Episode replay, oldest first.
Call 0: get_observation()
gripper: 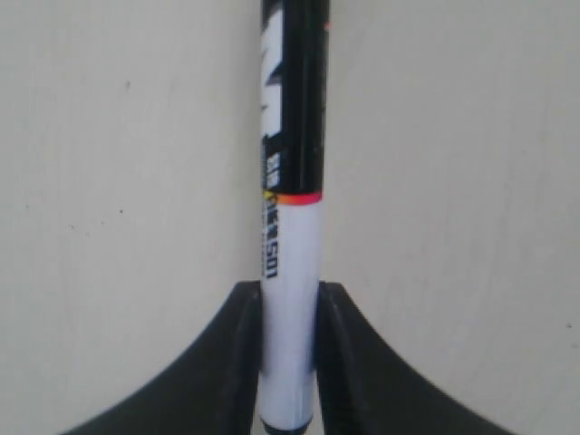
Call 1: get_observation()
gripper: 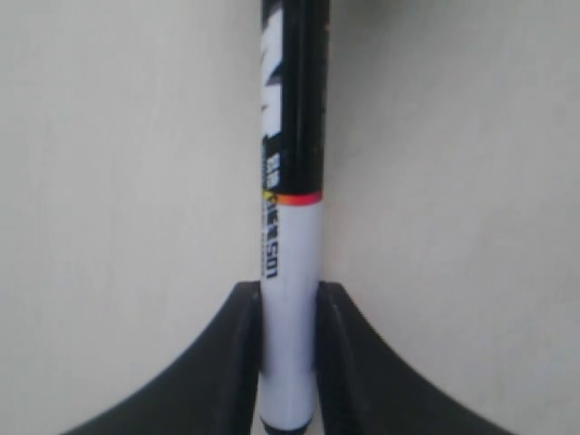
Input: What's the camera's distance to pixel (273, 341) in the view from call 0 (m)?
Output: 0.106
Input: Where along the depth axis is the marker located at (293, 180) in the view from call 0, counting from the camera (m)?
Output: 0.095
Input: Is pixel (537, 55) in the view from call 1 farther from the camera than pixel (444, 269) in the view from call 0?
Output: no
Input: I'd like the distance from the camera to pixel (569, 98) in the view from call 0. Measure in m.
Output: 0.104
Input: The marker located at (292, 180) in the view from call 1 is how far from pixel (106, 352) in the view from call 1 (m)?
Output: 0.147
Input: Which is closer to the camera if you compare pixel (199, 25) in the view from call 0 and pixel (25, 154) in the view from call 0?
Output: pixel (199, 25) in the view from call 0
